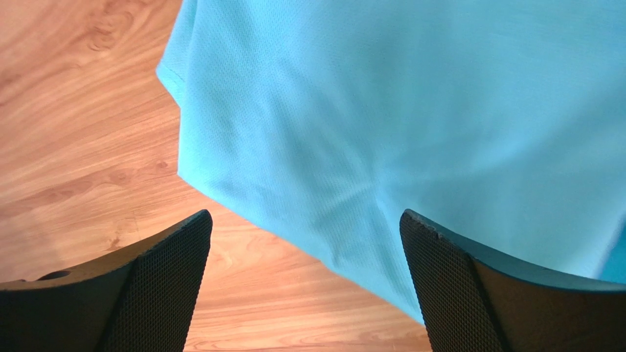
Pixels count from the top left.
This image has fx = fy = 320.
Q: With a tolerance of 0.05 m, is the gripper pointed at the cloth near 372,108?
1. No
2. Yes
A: 2
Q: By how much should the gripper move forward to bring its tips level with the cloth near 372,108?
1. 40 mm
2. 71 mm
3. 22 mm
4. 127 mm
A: 2
